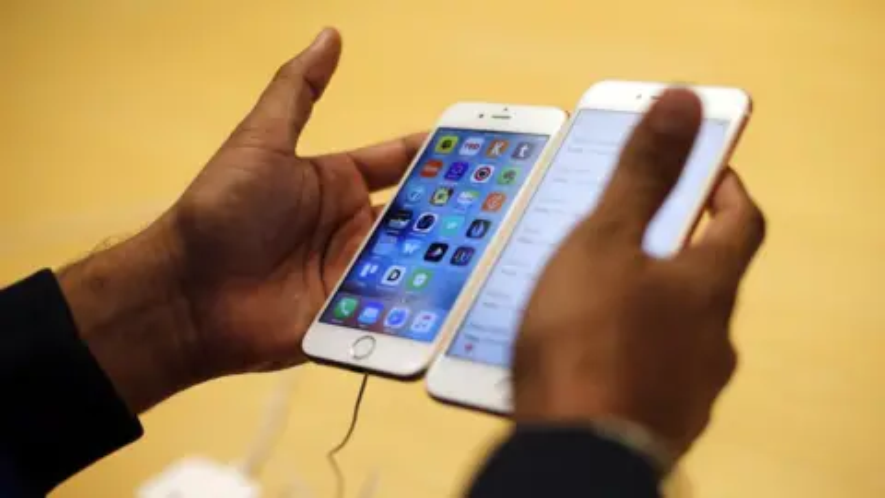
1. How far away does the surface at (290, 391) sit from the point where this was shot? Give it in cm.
It's 85.6 cm away.
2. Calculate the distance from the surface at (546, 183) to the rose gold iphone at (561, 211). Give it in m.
About 0.019 m.
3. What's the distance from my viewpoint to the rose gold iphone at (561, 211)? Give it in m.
That's 0.682 m.
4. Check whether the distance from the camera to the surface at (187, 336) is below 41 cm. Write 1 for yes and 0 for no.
0
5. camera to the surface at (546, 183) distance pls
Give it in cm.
Roughly 69.5 cm.
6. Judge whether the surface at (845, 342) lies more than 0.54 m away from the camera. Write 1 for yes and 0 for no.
1
